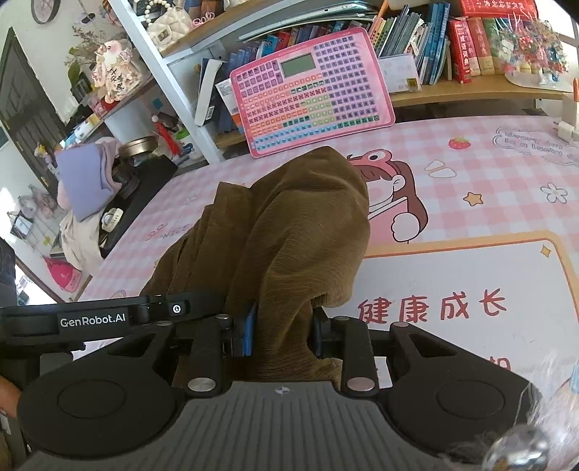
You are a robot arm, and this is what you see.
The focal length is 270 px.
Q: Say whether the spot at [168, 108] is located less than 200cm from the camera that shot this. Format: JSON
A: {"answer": true}
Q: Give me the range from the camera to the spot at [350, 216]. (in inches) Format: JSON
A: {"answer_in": 6.1}
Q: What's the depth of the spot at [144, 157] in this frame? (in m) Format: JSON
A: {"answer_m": 0.817}
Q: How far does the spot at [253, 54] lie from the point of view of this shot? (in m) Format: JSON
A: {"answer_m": 0.512}
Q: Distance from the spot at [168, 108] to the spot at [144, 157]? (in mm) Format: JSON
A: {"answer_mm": 268}
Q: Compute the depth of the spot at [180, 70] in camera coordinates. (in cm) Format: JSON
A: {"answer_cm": 58.1}
